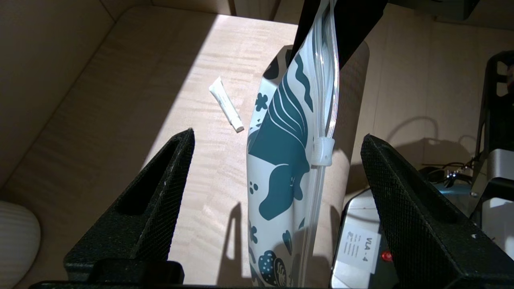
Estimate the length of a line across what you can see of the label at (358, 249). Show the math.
Physical span ~ 10.1 cm
Edges: (354, 266), (364, 229)
Span in the image = sqrt((364 - 354)**2 + (266 - 229)**2) = 38 px
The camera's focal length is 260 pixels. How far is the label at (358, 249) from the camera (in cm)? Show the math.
Depth = focal length * physical span / span in the image = 260 * 10.1 / 38 = 69.1 cm
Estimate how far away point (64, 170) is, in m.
0.298
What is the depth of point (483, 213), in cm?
41.0
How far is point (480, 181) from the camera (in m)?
0.439
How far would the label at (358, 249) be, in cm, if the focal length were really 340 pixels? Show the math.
Depth = focal length * physical span / span in the image = 340 * 10.1 / 38 = 90.4 cm
